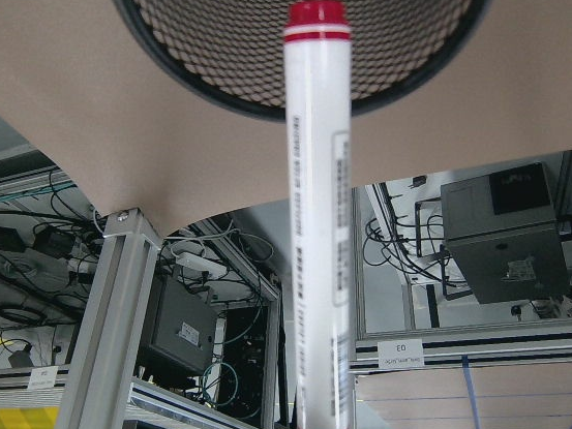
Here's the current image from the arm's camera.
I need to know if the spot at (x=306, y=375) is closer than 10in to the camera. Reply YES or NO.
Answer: YES
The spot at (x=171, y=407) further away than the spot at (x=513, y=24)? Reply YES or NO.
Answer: YES
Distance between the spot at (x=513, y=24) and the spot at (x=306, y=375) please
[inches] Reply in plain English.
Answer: The spot at (x=306, y=375) lies at a distance from the spot at (x=513, y=24) of about 8in.
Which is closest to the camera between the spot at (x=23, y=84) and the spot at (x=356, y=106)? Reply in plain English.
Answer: Between the spot at (x=23, y=84) and the spot at (x=356, y=106), the one closer to the camera is the spot at (x=356, y=106).
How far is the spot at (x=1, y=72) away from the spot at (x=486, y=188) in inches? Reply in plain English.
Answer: Straight-line distance, the spot at (x=1, y=72) to the spot at (x=486, y=188): 57in.
